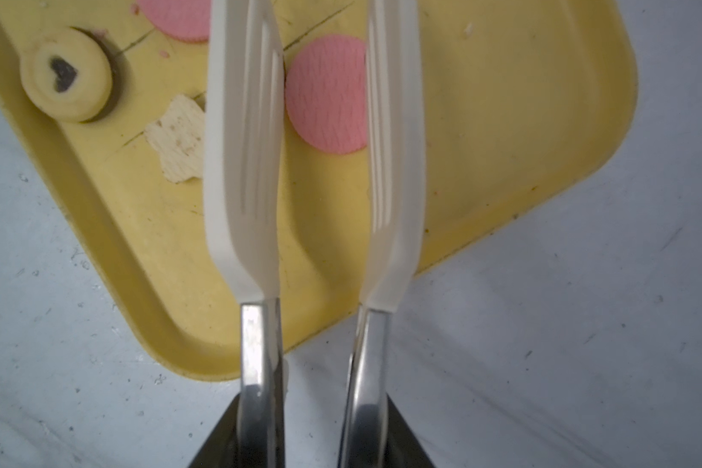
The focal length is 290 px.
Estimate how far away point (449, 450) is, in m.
0.14
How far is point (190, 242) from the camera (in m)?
0.12
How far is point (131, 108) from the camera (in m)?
0.11
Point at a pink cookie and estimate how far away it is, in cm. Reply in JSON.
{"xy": [326, 73], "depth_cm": 11.2}
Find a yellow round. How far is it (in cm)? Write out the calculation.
Location: (65, 62)
Opposite edges: (38, 108), (96, 42)
Size in the image = √((96 - 38)² + (108 - 42)²) = 88 px
Physical size ≈ 3.1 cm
Distance from the camera = focal length · physical size / size in the image = 290 · 3.1 / 88 = 10.2 cm
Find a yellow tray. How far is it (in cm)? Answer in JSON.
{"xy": [528, 62], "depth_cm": 12.2}
